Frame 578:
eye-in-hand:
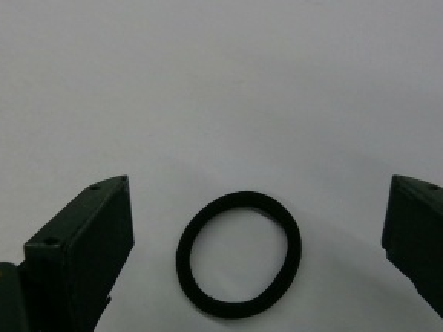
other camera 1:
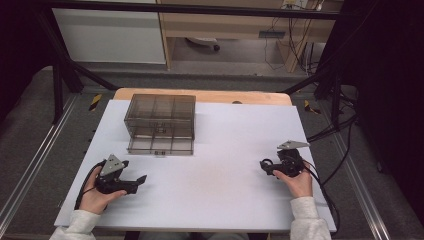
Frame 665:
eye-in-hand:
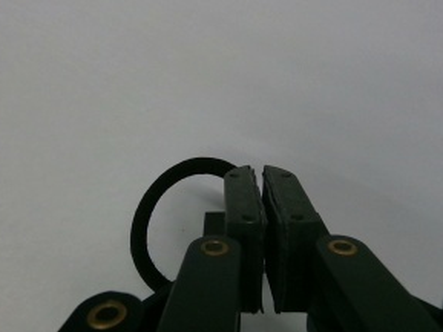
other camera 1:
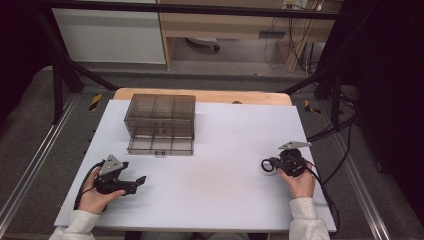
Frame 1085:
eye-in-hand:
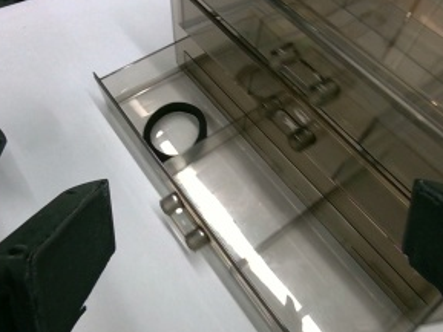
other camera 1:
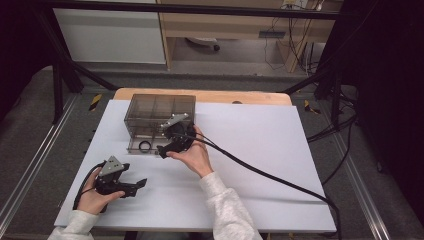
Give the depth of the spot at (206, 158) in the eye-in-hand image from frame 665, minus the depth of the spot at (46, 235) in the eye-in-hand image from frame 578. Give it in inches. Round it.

3

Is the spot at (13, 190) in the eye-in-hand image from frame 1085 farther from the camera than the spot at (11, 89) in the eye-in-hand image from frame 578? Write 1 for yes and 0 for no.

1

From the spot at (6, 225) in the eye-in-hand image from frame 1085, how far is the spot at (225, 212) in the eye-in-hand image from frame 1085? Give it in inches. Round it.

5

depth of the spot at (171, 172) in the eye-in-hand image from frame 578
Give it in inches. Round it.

6

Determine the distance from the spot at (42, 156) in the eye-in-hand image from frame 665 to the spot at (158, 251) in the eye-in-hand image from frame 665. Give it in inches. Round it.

3

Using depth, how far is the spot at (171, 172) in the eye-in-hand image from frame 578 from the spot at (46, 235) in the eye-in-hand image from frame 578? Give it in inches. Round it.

3

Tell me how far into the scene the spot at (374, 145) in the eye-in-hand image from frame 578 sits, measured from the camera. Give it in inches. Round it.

6

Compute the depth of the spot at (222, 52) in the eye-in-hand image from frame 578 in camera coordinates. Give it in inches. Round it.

7

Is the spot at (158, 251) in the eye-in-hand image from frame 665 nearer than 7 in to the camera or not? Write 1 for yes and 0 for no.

1

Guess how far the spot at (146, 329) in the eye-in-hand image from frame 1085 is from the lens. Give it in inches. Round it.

7

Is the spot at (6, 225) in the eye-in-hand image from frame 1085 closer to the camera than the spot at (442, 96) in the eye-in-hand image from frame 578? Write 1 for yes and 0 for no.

0

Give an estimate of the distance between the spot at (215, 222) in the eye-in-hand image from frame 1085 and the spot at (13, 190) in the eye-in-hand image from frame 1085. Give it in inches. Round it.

5

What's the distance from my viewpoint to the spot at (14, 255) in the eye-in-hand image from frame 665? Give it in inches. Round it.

5

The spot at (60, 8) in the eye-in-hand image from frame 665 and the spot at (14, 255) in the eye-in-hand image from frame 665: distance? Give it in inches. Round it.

5

